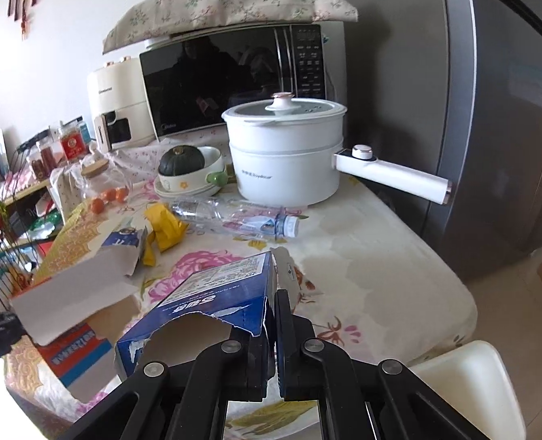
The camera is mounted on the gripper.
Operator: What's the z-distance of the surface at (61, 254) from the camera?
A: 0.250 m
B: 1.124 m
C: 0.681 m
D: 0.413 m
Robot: D
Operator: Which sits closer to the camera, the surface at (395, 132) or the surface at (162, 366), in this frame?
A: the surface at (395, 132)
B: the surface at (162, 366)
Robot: B
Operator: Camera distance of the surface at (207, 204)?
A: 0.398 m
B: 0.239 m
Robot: A
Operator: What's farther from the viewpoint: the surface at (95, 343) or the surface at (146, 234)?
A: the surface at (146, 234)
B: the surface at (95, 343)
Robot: A
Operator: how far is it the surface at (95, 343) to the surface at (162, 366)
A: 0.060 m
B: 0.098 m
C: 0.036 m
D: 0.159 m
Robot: D
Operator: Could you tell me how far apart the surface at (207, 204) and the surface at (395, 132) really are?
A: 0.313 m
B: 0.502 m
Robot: B
